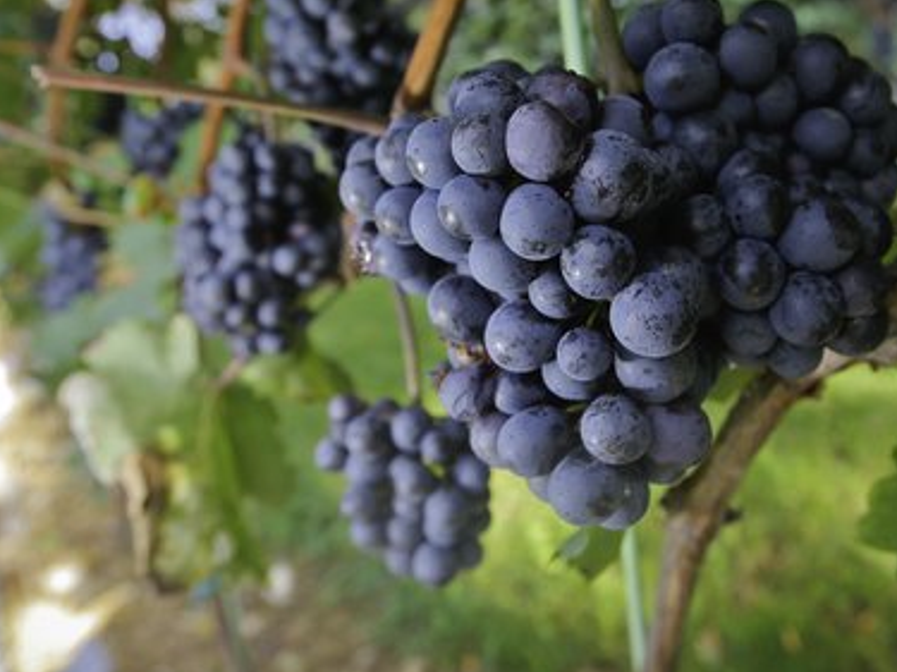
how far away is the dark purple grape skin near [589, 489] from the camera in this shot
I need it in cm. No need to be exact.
about 17 centimetres
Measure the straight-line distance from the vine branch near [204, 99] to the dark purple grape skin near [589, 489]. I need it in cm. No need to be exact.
about 13 centimetres
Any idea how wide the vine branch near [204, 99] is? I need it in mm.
about 4 millimetres
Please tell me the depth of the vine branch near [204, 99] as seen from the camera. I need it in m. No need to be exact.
about 0.24 metres
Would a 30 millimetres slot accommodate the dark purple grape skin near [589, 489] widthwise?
yes
